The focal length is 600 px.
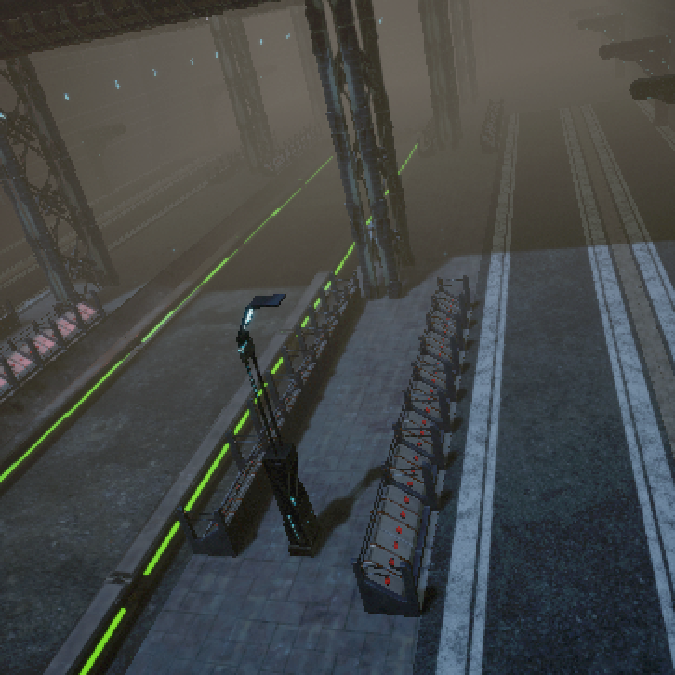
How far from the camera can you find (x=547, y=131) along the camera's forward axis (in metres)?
36.7

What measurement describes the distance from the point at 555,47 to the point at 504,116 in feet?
99.6

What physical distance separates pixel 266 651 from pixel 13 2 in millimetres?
19765

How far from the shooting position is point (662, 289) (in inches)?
703

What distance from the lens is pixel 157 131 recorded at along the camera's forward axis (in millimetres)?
51905

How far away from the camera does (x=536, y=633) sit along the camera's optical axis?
996cm

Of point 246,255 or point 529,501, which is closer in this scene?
point 529,501

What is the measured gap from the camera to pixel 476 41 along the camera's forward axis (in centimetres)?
6363

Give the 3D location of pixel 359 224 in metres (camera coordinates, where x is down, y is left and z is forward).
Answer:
(-3.91, -0.81, 19.88)

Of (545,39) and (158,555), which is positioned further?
(545,39)

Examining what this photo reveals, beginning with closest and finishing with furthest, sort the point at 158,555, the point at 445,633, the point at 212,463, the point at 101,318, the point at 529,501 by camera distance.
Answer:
the point at 445,633 → the point at 529,501 → the point at 158,555 → the point at 212,463 → the point at 101,318

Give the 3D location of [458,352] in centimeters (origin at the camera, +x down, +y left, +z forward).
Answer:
(34, -332, 1603)

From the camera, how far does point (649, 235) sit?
69.4ft

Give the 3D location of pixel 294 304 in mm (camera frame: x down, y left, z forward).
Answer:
(-1503, 1712, 24973)

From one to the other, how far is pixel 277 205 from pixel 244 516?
2571 cm

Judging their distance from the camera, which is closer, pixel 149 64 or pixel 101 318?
pixel 101 318

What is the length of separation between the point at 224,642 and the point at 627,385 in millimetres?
10610

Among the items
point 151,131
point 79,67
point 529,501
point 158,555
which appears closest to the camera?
point 529,501

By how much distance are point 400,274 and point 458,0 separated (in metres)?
36.5

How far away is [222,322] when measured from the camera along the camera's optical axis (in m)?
24.9

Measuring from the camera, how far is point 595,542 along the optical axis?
11078 millimetres

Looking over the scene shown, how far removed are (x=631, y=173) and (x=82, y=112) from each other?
38231mm

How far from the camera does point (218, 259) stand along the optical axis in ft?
96.6
